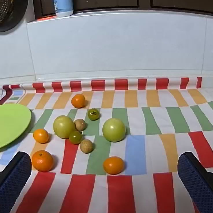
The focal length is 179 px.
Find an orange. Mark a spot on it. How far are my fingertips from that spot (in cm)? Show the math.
Where the fingertips would meet: pixel (105, 148), depth ≈ 12.9 cm
Orange: pixel (113, 164), depth ≈ 28.6 cm
Ahead = object depth - fingertip depth = 28.6 - 12.9 = 15.7 cm
Right of the fingertips ≈ 1.5 cm
Down from the fingertips ≈ 7.3 cm
Total distance = √(ahead² + right² + down²) = √(15.7² + 1.5² + 7.3²) = 17.4 cm
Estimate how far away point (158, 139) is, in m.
0.364
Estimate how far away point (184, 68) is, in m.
0.556
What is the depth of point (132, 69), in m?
0.572
